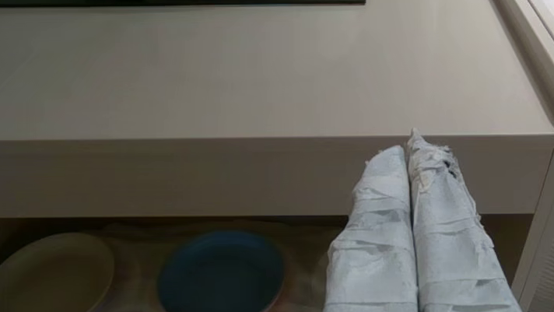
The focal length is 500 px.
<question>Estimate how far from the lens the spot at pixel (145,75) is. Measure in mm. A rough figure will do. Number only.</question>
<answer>491</answer>
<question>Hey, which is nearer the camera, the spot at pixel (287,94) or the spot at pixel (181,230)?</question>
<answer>spot at pixel (287,94)</answer>
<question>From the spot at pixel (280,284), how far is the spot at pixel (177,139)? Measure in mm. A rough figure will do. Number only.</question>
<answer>405</answer>
